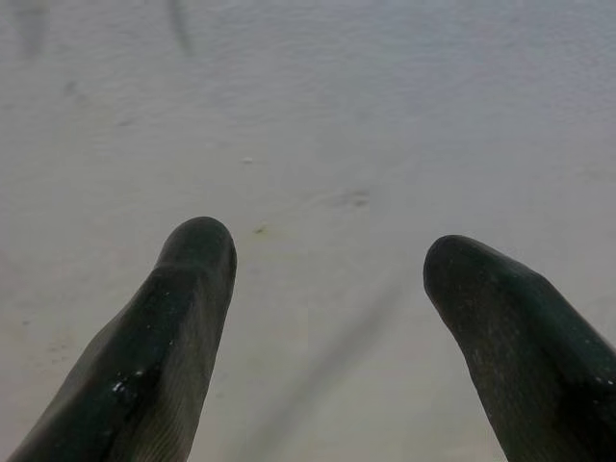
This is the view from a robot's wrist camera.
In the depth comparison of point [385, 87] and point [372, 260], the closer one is point [385, 87].
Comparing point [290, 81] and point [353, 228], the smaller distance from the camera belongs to point [290, 81].
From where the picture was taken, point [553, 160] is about 28.4 centimeters away.
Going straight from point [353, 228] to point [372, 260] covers 4.0 centimeters.
